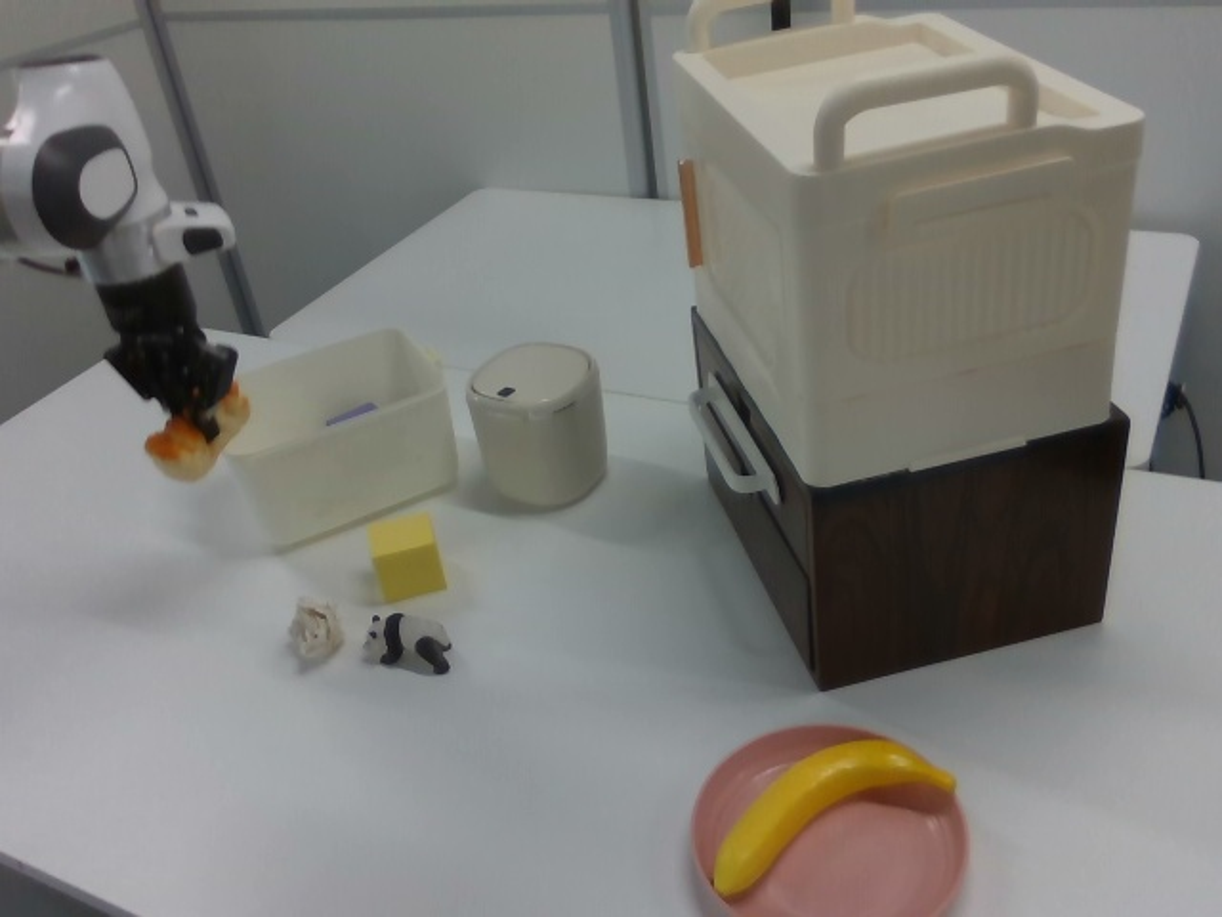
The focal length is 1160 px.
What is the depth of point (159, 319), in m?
1.009
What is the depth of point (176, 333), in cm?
103.2
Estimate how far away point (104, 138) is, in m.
0.891
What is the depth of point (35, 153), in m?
0.840
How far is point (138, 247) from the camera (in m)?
0.968
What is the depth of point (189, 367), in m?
1.052
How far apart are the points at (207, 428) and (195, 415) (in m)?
0.018
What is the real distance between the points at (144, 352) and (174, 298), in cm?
6.8
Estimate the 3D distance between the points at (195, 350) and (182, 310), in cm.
3.8
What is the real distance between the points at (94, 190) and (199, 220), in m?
0.128
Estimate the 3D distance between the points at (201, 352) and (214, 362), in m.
0.020
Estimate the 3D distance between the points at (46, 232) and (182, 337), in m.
0.189
